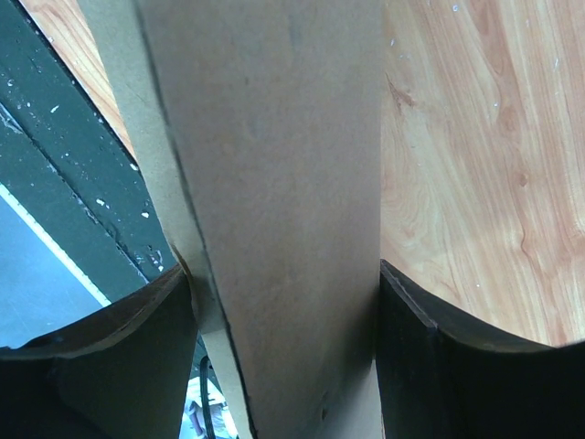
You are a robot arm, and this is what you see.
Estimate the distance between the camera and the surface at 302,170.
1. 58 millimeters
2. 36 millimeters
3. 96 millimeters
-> 3
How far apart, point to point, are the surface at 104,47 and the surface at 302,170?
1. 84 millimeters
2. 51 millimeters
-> 2
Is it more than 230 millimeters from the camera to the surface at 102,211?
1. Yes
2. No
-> 1
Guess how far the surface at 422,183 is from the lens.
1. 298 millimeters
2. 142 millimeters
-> 1
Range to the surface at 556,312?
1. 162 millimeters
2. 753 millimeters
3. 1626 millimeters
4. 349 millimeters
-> 4
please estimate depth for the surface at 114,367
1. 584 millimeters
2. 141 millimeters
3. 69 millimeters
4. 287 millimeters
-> 3
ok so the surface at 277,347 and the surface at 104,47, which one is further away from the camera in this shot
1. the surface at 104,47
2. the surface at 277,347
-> 2
